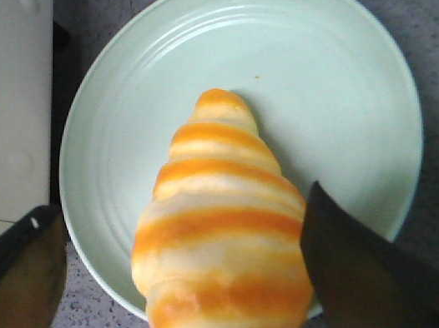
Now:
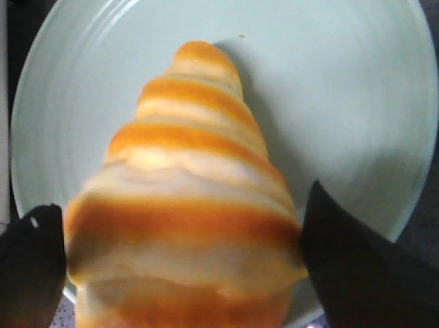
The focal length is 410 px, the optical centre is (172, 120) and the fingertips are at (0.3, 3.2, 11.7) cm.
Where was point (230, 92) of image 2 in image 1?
[246, 129]
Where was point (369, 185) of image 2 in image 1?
[371, 196]
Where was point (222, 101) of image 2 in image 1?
[239, 137]
